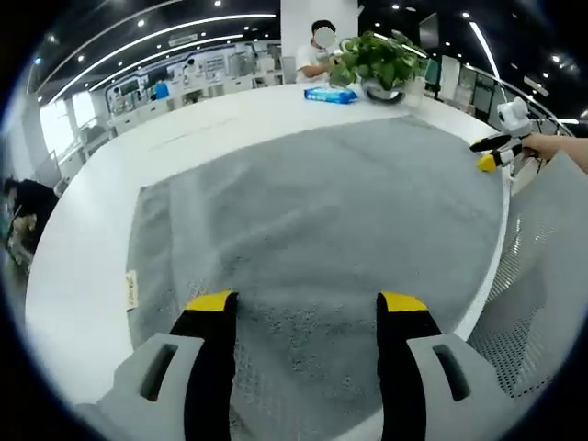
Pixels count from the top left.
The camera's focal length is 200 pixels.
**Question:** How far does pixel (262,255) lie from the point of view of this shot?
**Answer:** That's 15 centimeters.

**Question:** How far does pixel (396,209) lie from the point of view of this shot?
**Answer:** That's 18 centimeters.

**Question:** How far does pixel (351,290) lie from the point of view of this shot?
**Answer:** That's 12 centimeters.

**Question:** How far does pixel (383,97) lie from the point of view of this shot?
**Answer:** That's 58 centimeters.

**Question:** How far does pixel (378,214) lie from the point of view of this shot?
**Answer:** That's 18 centimeters.

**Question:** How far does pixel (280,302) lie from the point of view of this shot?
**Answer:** That's 12 centimeters.

